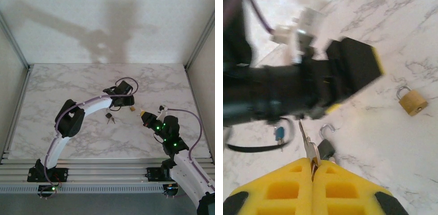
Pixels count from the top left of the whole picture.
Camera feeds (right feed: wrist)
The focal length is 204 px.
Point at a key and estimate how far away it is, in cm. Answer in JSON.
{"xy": [308, 145], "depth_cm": 10.0}
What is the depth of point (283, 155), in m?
0.423
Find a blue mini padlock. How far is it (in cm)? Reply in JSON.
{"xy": [279, 133], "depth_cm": 46.1}
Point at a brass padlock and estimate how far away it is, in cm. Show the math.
Position in the image: (412, 100)
Opposite edges: (402, 107), (417, 92)
Span in pixels = sqrt((417 - 402)**2 + (107 - 92)**2) = 21 px
True span ~ 2.5 cm
Distance from the camera = focal length * true span / span in pixels = 204 * 2.5 / 21 = 24.3 cm
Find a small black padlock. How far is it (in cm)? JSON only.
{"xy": [326, 149], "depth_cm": 31.6}
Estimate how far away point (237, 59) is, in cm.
16.5
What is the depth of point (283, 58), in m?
0.680
